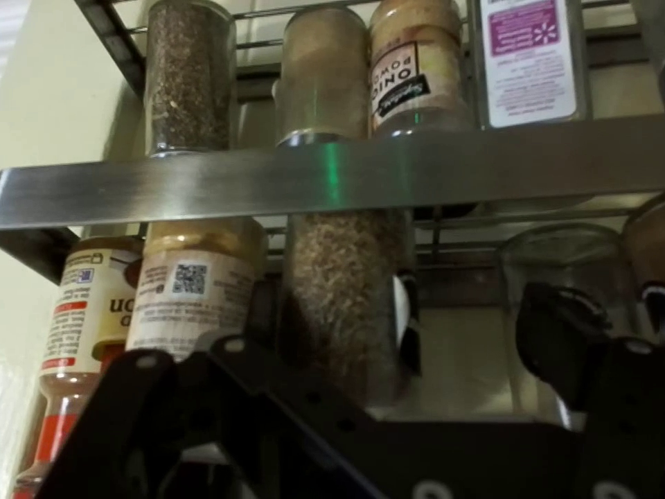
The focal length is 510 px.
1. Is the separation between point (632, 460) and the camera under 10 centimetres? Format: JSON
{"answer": true}
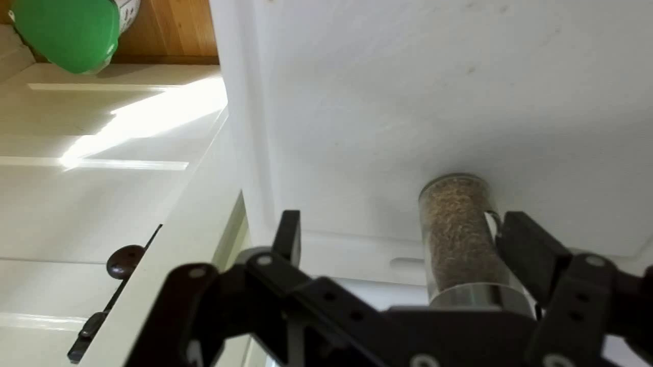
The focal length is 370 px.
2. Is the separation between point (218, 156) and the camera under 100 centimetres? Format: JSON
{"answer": true}
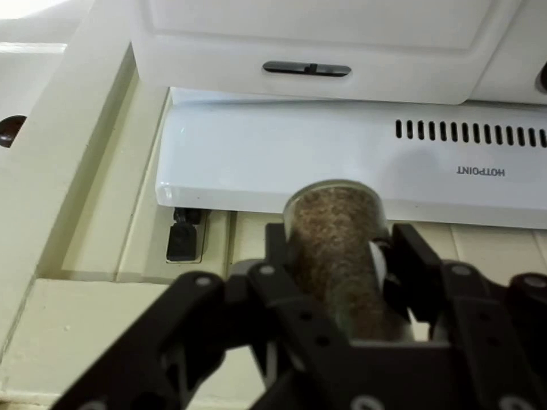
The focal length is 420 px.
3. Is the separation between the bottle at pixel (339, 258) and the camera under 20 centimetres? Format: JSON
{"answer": true}
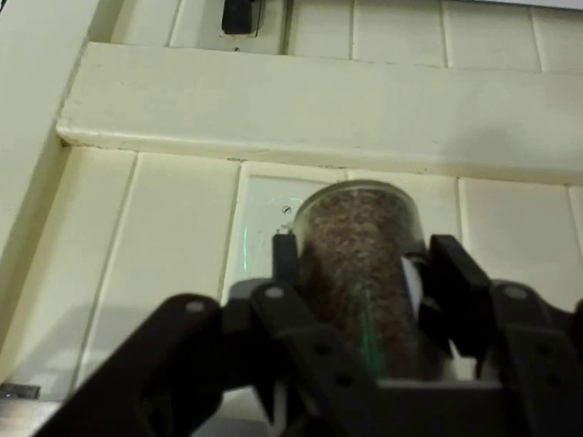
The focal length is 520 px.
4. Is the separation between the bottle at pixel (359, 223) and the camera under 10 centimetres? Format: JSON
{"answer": false}
